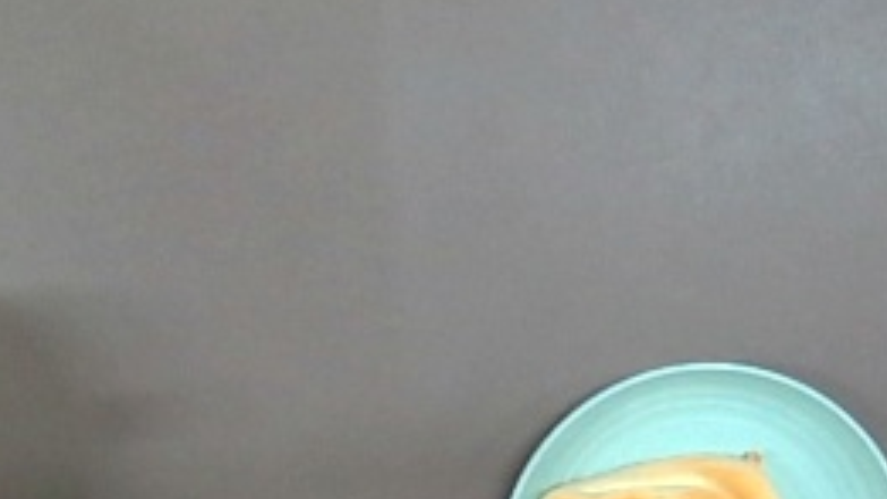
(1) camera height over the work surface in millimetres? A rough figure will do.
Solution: around 635 millimetres
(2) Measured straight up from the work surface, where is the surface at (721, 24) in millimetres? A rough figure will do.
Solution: around 0 millimetres
